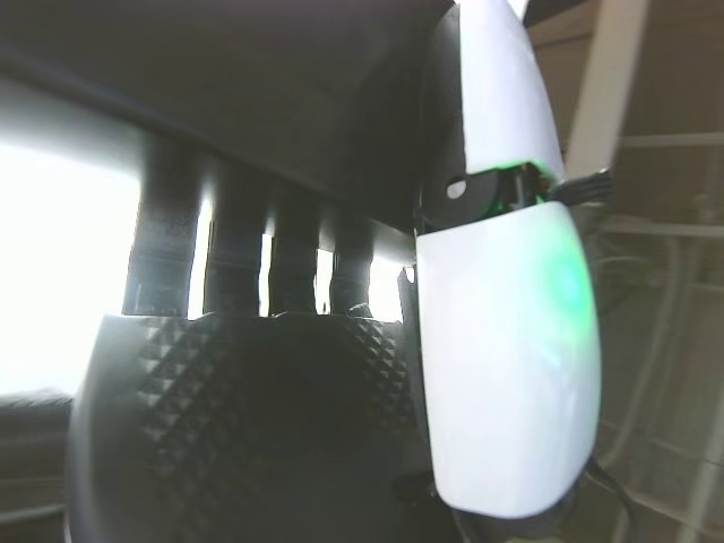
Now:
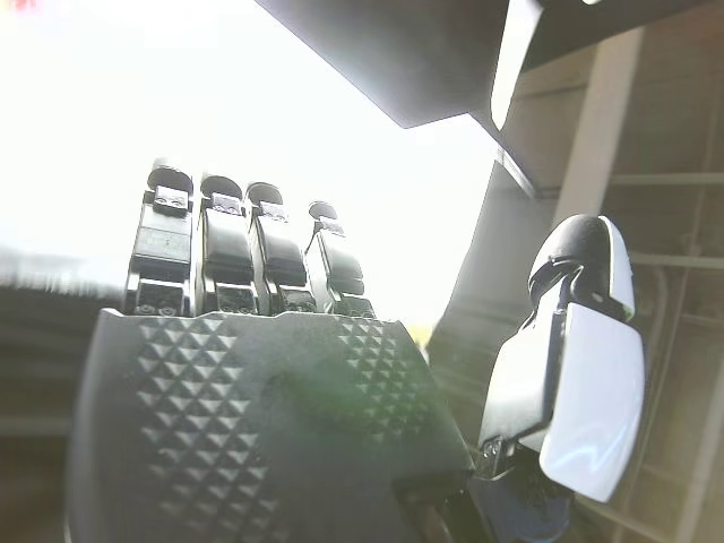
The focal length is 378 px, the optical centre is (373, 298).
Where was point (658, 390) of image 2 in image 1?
[668, 365]
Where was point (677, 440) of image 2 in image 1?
[686, 414]
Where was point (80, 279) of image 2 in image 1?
out of view
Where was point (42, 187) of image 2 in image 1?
out of view
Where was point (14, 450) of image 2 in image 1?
out of view
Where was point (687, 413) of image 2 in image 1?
[697, 386]
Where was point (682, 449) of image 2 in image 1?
[692, 423]
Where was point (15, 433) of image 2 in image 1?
out of view
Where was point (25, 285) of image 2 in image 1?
out of view
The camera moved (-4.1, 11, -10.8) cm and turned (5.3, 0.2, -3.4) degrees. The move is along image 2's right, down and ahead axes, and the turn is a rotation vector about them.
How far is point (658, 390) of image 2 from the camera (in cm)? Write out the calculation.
Match in image 1: (668, 365)
Lens distortion: too large to triangulate
Depth ≈ 191.2 cm
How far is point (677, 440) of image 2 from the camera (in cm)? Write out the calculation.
Match in image 1: (686, 414)
Lens distortion: too large to triangulate
Depth ≈ 187.1 cm
